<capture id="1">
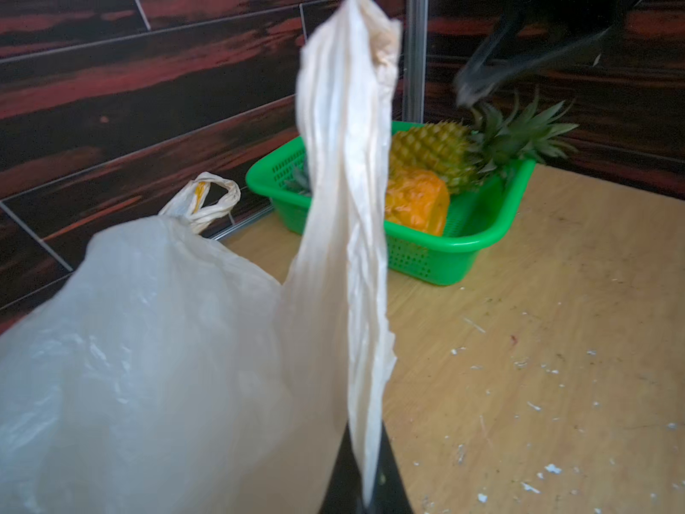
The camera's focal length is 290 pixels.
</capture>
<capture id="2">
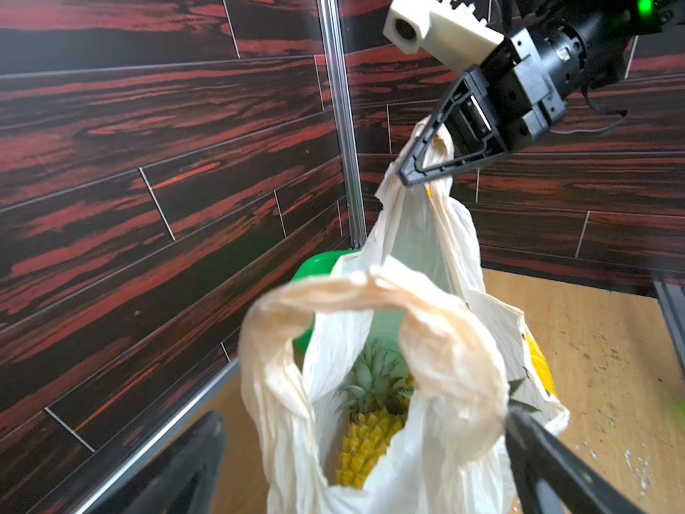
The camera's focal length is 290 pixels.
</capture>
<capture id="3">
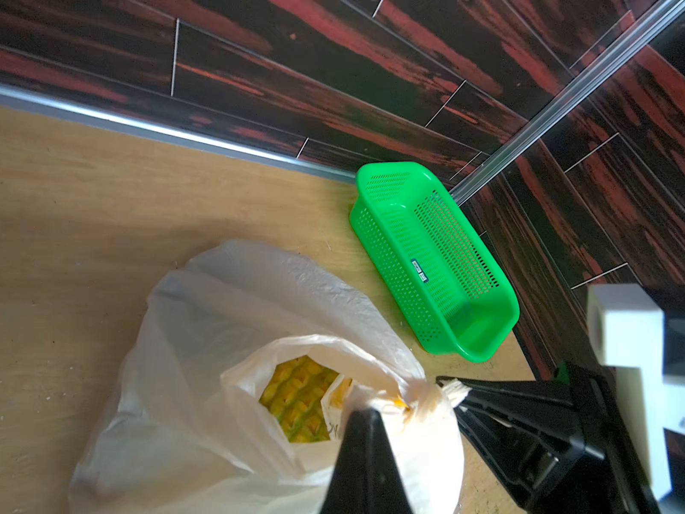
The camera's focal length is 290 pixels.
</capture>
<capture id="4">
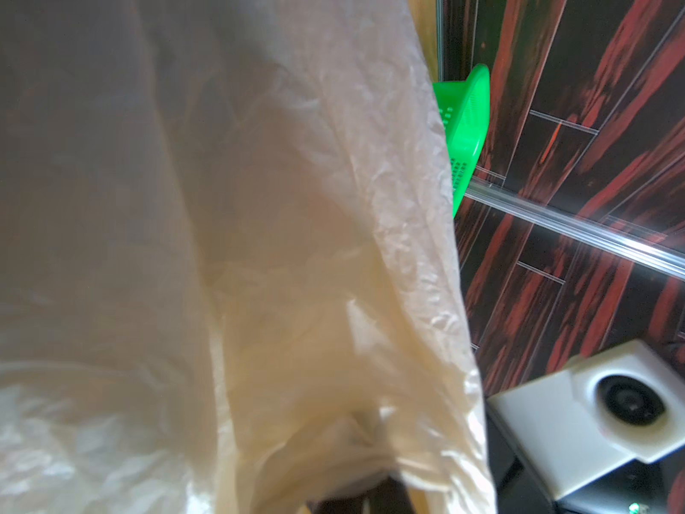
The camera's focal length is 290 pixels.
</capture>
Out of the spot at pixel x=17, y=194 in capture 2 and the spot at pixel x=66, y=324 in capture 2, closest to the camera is the spot at pixel x=17, y=194 in capture 2.
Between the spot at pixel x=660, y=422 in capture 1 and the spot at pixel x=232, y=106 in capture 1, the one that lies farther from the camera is the spot at pixel x=232, y=106 in capture 1.
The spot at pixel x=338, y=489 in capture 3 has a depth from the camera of sixty-four millimetres.
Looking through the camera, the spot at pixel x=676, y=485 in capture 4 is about four hundred ninety-five millimetres away.
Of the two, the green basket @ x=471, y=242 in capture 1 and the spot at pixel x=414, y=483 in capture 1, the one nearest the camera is the spot at pixel x=414, y=483 in capture 1.
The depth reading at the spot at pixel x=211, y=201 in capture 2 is five hundred twenty-two millimetres.
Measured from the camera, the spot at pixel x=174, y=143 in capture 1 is four hundred twenty-seven millimetres away.
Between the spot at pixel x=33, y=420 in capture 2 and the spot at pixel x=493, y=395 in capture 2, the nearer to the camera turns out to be the spot at pixel x=493, y=395 in capture 2.
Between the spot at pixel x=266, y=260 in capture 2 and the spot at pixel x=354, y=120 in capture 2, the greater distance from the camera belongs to the spot at pixel x=354, y=120 in capture 2.
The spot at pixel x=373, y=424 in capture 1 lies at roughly seventy-six millimetres from the camera.
